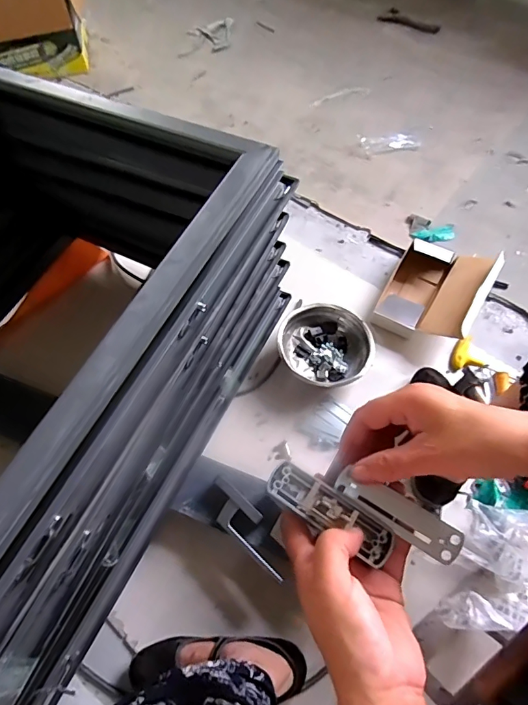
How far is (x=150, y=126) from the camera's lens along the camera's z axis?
602 millimetres

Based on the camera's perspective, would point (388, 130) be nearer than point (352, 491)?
No

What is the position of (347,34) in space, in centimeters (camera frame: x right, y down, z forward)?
(27.5, -106.6, 152.3)

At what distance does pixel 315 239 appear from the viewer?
1.103 m

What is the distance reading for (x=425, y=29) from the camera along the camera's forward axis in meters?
1.611

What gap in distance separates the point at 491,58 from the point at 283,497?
5.785 feet

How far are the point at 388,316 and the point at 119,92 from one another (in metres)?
1.140

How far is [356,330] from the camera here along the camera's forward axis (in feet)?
2.992

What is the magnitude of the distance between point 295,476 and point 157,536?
0.480 metres

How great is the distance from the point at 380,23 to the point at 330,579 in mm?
1890

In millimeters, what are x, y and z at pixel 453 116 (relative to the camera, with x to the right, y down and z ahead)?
(550, -690, 1348)

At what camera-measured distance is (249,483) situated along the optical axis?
0.714m

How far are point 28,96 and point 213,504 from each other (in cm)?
70.2

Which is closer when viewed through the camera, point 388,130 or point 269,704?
point 269,704

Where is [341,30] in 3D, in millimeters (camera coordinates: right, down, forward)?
(259, -1093, 1539)

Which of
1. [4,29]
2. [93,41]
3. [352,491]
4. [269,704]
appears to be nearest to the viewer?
[352,491]

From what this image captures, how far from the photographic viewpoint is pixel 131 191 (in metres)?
0.740

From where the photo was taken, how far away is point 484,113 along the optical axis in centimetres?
134.4

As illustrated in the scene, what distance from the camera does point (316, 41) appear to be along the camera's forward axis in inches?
58.60

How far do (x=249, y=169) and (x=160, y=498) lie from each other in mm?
495

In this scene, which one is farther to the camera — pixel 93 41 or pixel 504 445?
pixel 93 41

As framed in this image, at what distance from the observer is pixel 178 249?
481 mm

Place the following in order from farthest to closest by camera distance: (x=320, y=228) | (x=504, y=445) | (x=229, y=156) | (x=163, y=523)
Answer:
(x=320, y=228) > (x=163, y=523) > (x=229, y=156) > (x=504, y=445)
